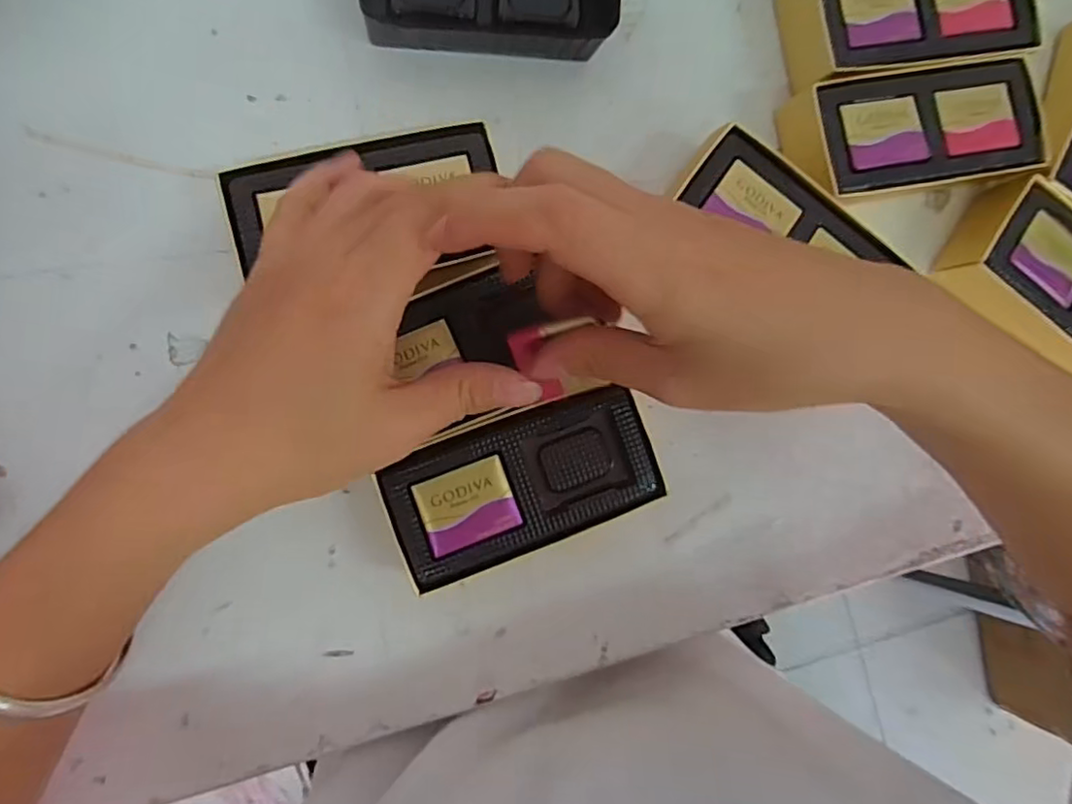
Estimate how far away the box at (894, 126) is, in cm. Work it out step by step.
Edge pixels: (779, 146), (1039, 109)
True span ≈ 12.8 cm
Apparent span = √((1039 − 779)² + (146 − 109)²) = 263 px
Focal length ≈ 630 px
Distance from the camera = focal length × true span ÷ apparent span = 630 × 12.8 ÷ 263 = 30.7 cm
